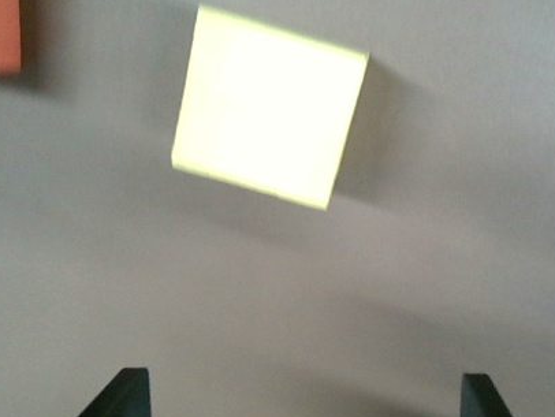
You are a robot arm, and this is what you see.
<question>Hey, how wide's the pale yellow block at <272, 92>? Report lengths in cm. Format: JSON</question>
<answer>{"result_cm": 6.3}</answer>
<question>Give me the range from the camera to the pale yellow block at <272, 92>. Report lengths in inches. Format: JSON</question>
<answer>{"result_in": 7.7}</answer>
